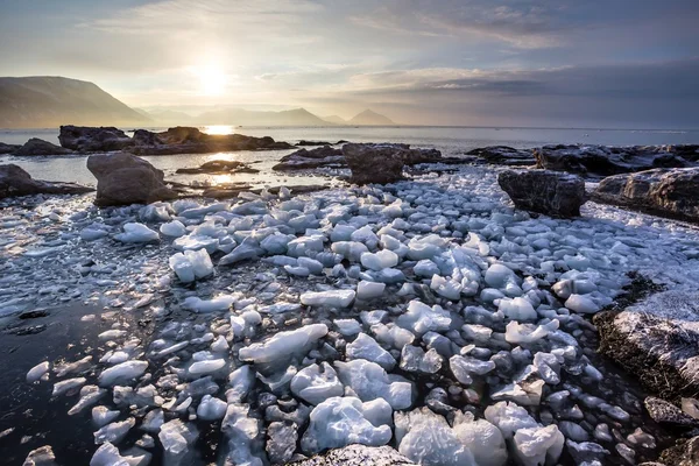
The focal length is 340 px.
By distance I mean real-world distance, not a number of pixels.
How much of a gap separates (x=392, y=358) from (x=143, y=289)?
2.57 m

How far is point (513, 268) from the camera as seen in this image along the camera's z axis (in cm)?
379

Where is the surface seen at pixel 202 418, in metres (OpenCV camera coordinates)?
(-0.82, 1.03, 1.88)

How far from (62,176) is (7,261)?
34.7 ft

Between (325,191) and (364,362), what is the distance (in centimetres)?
703

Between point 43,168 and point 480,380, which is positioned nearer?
point 480,380

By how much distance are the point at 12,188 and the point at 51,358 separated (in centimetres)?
814

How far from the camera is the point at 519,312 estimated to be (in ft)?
9.57

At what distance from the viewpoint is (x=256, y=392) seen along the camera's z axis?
2.09 m

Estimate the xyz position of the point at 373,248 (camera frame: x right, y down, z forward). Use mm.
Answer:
(310, 204, 4402)

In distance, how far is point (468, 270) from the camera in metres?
3.58

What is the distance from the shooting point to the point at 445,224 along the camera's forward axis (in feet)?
18.4

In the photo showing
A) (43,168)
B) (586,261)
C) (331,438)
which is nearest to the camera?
(331,438)

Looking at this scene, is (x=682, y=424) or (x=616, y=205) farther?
(x=616, y=205)

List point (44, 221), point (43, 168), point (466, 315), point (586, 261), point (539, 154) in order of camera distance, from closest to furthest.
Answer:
point (466, 315) → point (586, 261) → point (44, 221) → point (539, 154) → point (43, 168)

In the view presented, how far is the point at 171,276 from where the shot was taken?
3.69 metres

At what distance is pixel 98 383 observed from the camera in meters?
2.12

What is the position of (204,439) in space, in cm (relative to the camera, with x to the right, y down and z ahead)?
(-75, 107, 175)

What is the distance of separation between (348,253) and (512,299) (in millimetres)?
1912

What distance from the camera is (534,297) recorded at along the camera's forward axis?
3.16 meters

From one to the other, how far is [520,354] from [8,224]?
7495 mm

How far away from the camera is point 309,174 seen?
13.3 metres

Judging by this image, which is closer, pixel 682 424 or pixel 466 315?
pixel 682 424
